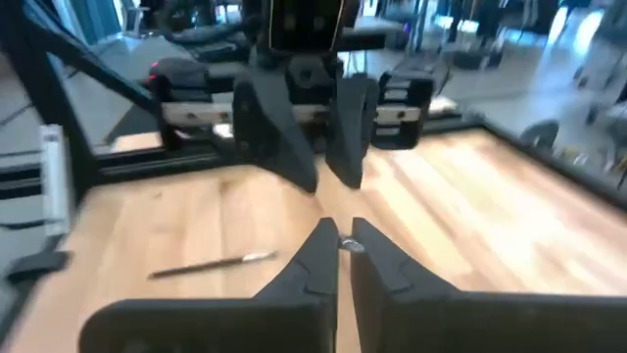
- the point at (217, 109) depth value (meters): 0.20
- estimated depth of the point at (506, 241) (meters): 0.39
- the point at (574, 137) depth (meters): 2.37
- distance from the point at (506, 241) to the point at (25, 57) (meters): 0.63
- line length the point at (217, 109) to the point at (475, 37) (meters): 4.88
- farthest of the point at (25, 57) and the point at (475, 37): point at (475, 37)
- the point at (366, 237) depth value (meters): 0.09
